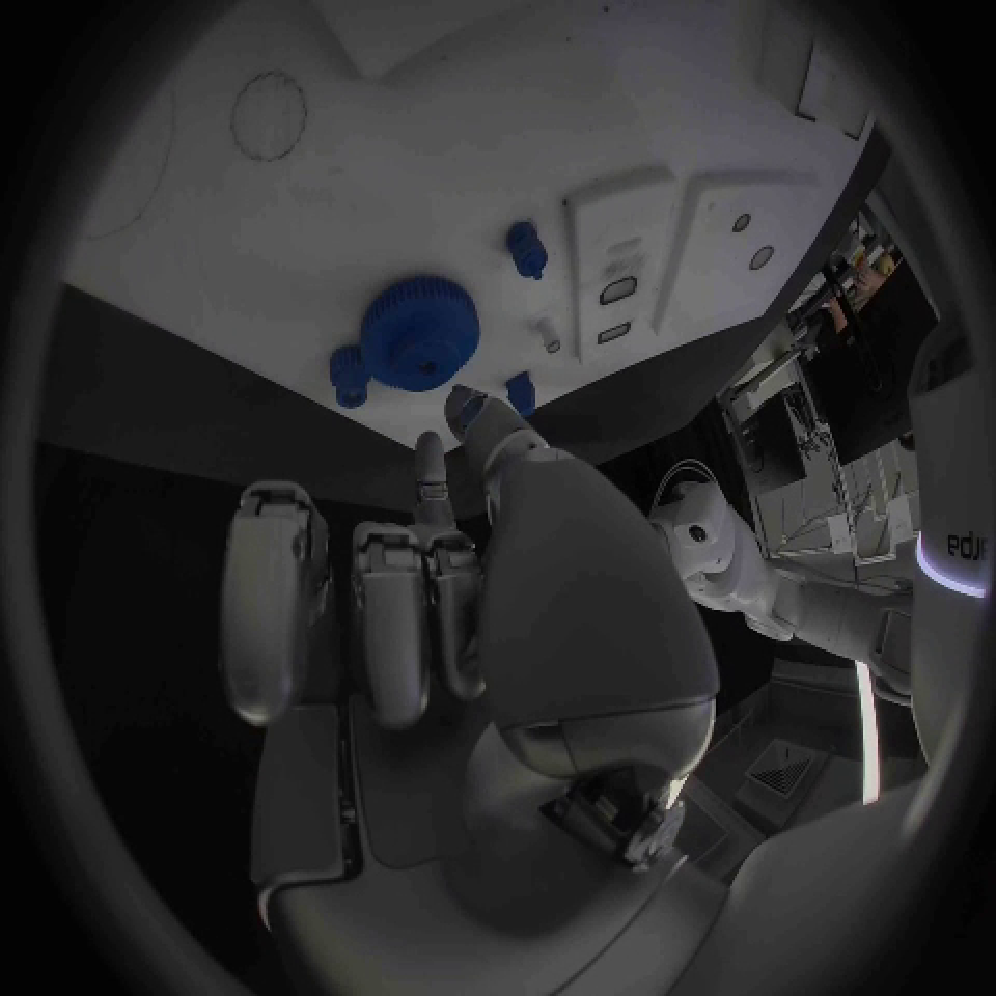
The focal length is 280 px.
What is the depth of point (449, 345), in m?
0.128
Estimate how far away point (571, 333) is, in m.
0.169
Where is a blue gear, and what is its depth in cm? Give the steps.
Position in the image: (420, 330)
Edge pixels: (375, 377), (461, 290)
Size in pixels = sqrt((461 - 375)^2 + (377 - 290)^2) = 122 px
Physical size: about 5.5 cm
Depth = focal length * physical size / size in pixels = 280 * 5.5 / 122 = 12.6 cm
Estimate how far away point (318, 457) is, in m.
0.207
